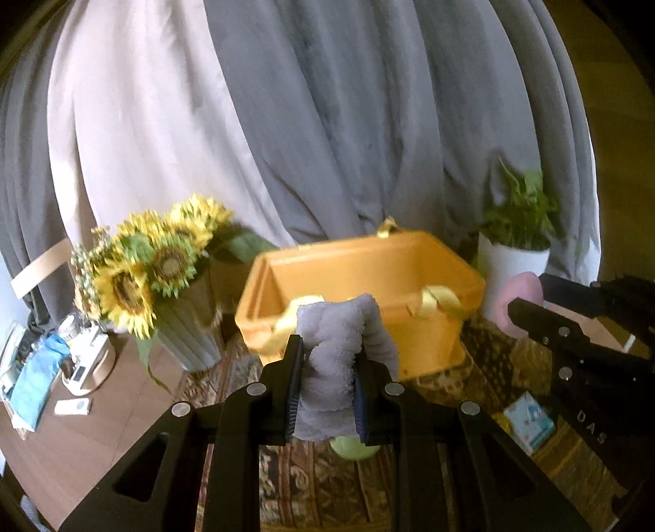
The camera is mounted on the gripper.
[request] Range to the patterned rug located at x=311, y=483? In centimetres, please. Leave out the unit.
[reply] 21.1
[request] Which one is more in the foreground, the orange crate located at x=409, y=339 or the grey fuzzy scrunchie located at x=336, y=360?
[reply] grey fuzzy scrunchie
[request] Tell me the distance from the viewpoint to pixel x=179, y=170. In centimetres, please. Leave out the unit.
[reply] 37.5
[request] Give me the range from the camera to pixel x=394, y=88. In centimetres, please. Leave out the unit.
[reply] 30.5
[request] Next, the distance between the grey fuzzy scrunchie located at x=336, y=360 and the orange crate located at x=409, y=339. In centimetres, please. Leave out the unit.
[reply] 22.6
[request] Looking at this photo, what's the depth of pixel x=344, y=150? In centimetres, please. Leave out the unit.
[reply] 37.1
